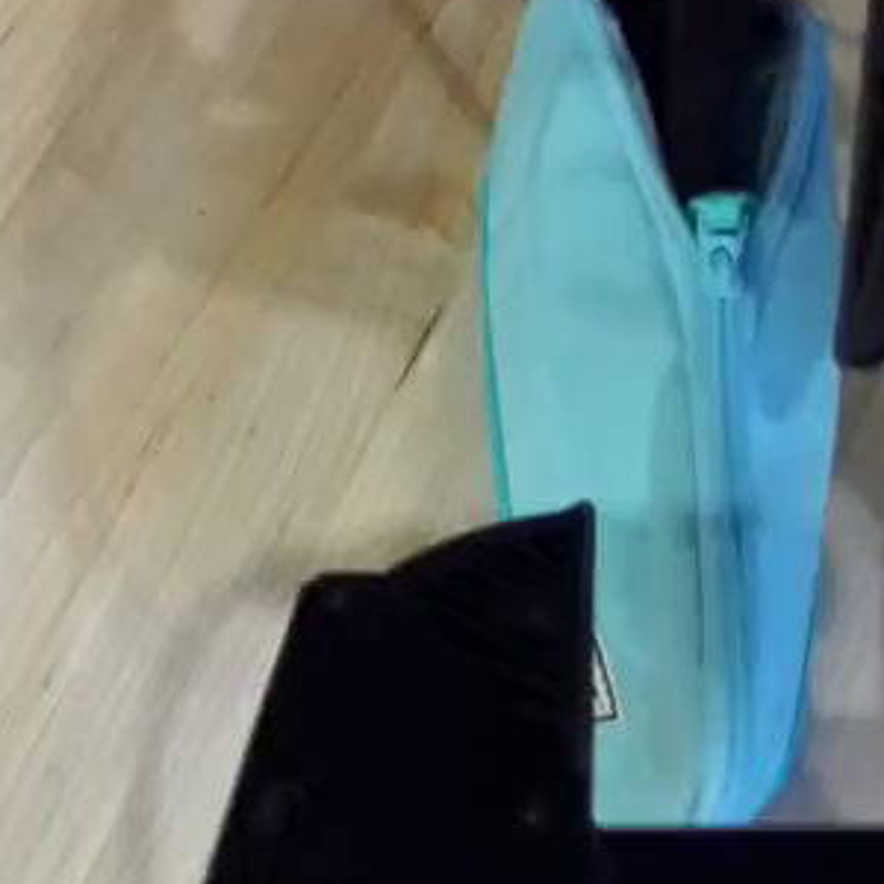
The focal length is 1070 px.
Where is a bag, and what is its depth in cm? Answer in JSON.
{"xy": [655, 302], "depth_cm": 25.4}
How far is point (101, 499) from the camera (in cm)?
32.2
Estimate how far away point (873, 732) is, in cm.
31.8
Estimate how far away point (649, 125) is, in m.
0.264
